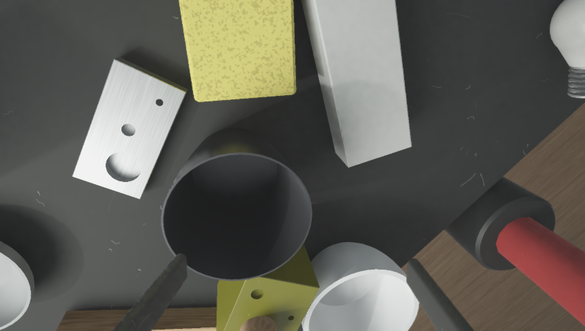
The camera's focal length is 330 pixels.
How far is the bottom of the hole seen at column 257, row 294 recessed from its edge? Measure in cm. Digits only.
0.3
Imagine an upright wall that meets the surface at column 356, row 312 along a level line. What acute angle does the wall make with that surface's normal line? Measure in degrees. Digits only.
69
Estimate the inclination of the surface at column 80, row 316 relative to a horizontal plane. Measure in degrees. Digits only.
90
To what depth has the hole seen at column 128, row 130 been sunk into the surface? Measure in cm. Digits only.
0.5
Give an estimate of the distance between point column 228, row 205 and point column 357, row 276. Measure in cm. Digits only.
15.2
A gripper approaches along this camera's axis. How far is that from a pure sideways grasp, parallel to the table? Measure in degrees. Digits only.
64
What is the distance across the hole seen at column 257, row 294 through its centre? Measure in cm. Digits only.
0.9
